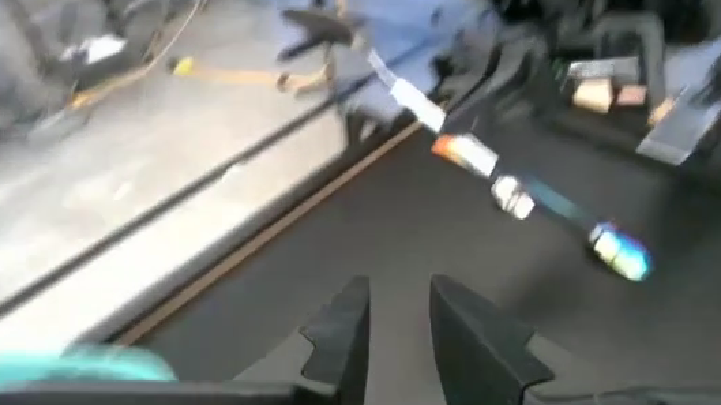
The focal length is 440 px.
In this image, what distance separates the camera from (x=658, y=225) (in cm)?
46.5

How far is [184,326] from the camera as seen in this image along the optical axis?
16.58 inches

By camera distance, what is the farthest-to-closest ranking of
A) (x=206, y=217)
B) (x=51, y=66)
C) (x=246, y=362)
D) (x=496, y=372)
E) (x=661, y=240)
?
(x=51, y=66)
(x=206, y=217)
(x=661, y=240)
(x=246, y=362)
(x=496, y=372)

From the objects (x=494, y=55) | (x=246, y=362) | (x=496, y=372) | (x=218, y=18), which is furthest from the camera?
(x=218, y=18)

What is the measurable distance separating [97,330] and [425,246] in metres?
0.332

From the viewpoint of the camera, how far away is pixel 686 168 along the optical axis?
0.515 meters

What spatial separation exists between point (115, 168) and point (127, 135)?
27.0 cm

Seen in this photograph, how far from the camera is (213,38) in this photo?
3.126m

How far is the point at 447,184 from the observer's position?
0.545 m

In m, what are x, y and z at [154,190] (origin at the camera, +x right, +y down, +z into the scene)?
(-0.892, -0.052, 1.900)

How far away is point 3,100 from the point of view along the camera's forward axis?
7.668ft

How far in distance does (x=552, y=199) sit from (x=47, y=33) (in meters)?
3.012

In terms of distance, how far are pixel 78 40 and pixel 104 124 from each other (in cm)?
76.0

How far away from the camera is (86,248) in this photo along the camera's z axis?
165.6 centimetres

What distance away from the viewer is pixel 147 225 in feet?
5.676

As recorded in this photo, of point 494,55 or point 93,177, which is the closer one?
point 494,55

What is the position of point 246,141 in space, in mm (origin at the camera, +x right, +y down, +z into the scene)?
(-551, -293, 2126)

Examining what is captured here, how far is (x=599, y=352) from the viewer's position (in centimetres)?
36.6

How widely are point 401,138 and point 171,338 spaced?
388 mm

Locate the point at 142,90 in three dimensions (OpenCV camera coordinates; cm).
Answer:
(-128.9, -65.9, 260.2)

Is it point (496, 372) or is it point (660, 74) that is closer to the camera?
point (496, 372)

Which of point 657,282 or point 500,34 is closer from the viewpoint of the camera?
point 500,34

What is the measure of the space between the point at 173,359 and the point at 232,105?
2162mm
